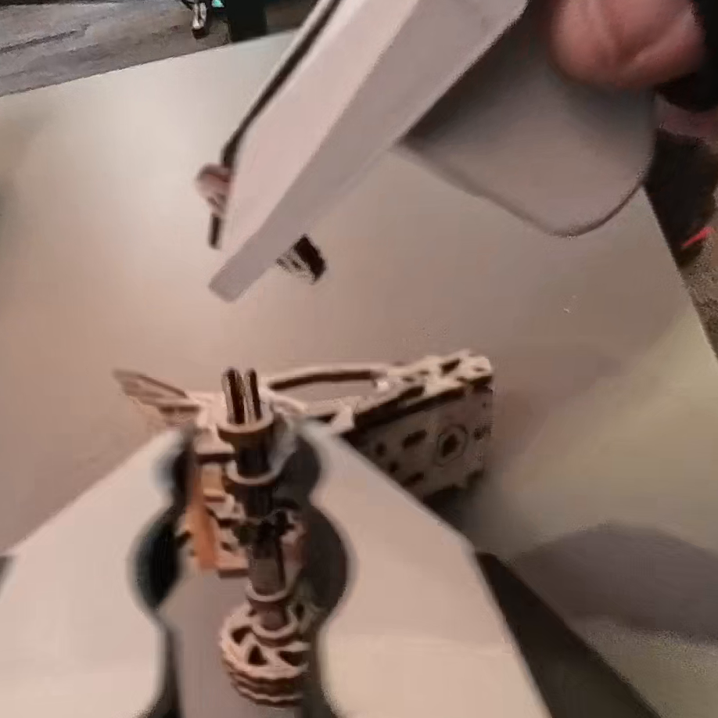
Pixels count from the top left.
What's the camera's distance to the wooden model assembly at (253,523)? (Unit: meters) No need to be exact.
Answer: The depth is 0.13 m.
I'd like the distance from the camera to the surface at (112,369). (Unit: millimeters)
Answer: Somewhere near 272 mm.
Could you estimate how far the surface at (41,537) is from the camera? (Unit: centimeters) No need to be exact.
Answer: Approximately 9 cm.
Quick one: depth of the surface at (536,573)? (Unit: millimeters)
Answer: It's 189 mm away.
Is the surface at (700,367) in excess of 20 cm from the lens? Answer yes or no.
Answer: yes
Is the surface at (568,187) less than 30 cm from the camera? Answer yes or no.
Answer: yes
